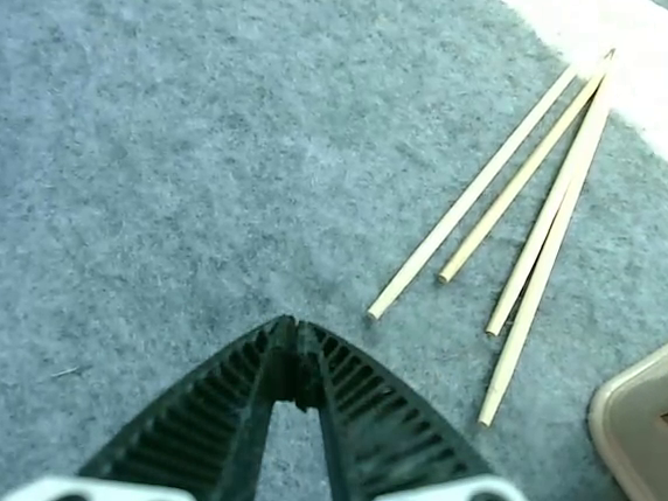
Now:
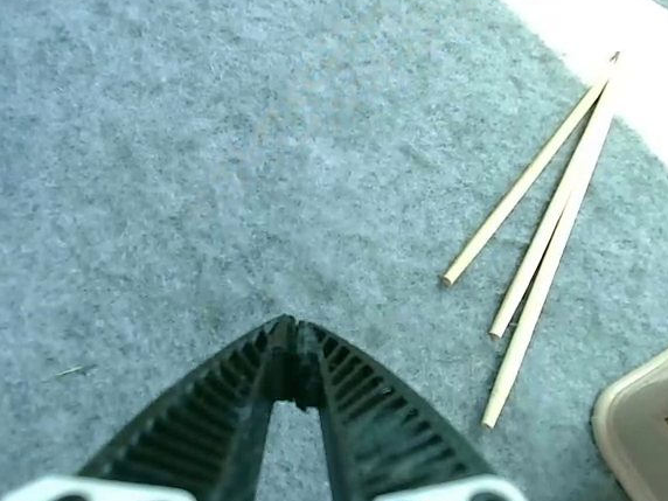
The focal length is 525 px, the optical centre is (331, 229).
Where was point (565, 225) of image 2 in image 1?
[561, 223]
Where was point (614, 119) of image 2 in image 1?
[610, 117]
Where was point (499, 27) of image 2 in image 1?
[494, 26]
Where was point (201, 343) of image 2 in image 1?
[197, 344]
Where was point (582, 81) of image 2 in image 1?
[577, 78]
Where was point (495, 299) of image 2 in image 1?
[491, 297]
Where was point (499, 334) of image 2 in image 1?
[495, 332]
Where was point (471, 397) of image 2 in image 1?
[467, 395]
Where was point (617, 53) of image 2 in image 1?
[612, 50]
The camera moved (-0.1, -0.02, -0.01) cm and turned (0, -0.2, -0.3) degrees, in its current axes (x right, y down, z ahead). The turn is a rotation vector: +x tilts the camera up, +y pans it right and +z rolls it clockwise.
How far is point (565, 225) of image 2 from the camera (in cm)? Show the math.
Same point in image 1: (561, 223)
Lens distortion: small
Without the rotation = (561, 223) rotated by (0, 0.2, 0.3) degrees = (563, 224)
Shift in x = 563 - 565 = -2 px, too small to triangulate
Depth by eye ≈ 21.8 cm
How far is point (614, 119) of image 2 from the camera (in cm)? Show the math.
Same point in image 1: (610, 117)
Lens distortion: small
Without the rotation = (610, 117) rotated by (0, 0.2, 0.3) degrees = (613, 118)
Shift in x = 613 - 614 = -1 px, too small to triangulate
Depth by eye ≈ 25.6 cm
